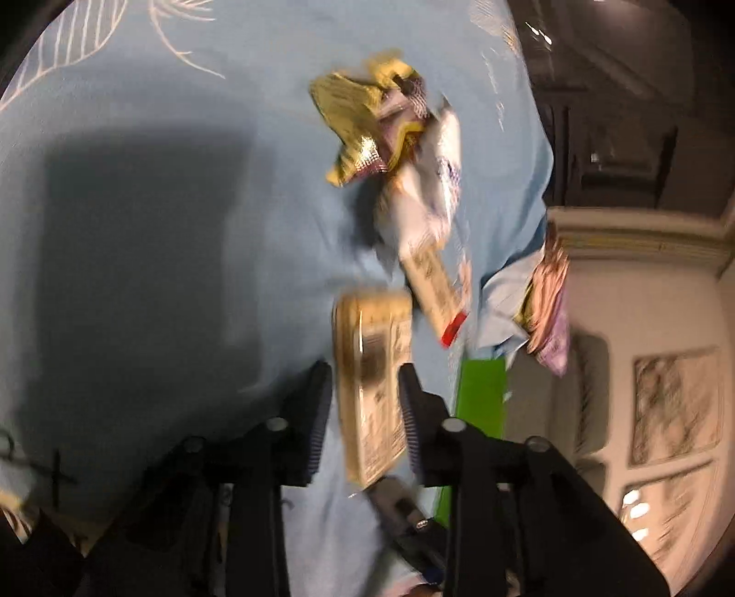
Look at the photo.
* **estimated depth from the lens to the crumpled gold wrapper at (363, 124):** 4.4 inches
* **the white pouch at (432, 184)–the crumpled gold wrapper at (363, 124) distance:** 1.7 inches
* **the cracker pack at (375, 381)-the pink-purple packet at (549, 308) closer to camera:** the cracker pack
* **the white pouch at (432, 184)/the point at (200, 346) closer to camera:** the point at (200, 346)
